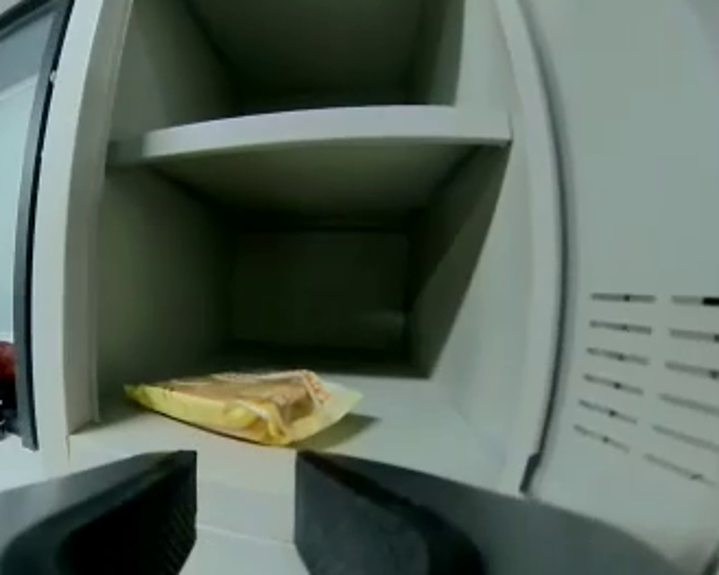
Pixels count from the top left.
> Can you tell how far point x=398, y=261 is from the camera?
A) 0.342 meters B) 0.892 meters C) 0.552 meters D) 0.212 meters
C
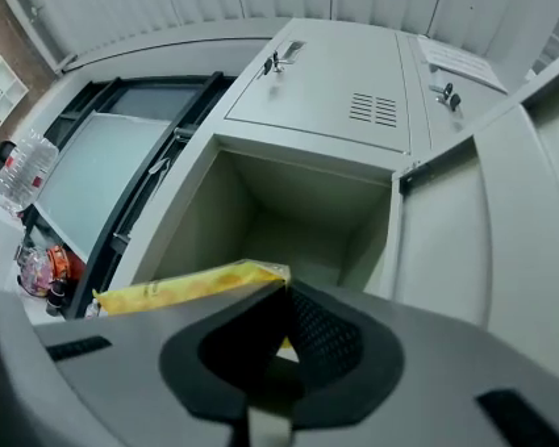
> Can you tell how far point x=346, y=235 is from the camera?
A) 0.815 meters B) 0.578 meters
B
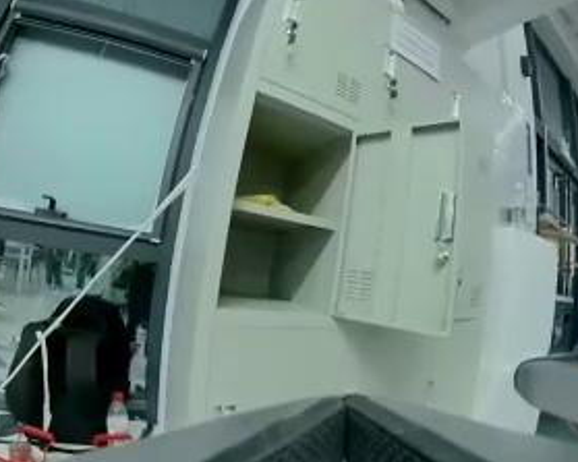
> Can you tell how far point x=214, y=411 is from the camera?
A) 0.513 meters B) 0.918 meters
A
